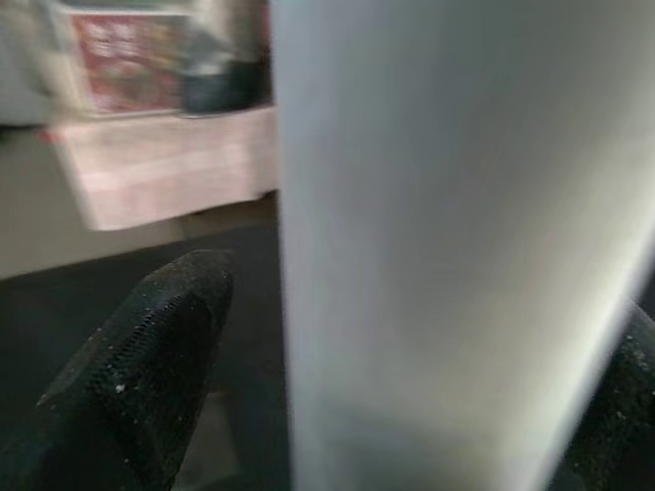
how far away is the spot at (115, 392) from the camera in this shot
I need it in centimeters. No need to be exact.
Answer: It's 6 centimeters away.
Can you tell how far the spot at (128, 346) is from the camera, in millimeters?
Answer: It's about 63 millimeters away.
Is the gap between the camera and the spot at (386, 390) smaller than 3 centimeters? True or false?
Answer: False
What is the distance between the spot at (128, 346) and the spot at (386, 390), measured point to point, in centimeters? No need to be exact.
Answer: I get 4 centimeters.
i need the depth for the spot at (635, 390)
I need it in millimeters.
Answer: The spot at (635, 390) sits about 61 millimeters away.
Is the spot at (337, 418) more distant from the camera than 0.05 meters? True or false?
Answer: True
